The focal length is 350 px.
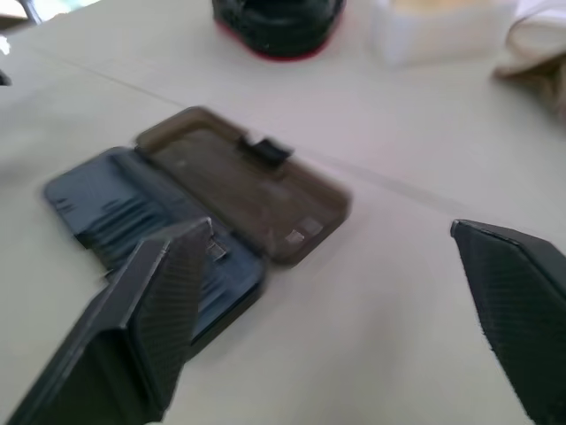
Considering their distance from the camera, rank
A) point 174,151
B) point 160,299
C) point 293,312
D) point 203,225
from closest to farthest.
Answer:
point 160,299 < point 203,225 < point 293,312 < point 174,151

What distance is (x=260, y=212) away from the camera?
24.2 cm

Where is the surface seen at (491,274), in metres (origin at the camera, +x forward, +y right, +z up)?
(0.081, 0.050, -0.015)

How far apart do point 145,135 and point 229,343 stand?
0.203 metres

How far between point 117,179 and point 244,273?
0.136 m

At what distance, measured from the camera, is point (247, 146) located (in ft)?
0.949

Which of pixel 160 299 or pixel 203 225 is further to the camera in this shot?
pixel 203 225

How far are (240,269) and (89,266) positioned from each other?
10.9cm

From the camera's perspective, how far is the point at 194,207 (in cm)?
24.5

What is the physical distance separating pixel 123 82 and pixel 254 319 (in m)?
0.353

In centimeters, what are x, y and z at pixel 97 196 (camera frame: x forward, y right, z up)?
(25.4, -13.2, 1.2)

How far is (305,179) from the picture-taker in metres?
0.262

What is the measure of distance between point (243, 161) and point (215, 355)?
0.153m

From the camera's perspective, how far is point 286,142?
322 millimetres

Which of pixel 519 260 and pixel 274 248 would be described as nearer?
pixel 519 260

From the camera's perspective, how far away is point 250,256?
0.702ft

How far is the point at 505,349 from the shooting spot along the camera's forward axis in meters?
0.077

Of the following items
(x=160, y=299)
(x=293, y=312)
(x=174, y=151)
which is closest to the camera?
(x=160, y=299)

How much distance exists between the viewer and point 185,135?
0.314 m

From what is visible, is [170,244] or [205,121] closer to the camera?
[170,244]

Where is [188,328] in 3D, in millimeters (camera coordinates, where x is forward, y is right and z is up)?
(81, -21, -27)

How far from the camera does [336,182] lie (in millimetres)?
280

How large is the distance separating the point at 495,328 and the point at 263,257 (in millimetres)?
149
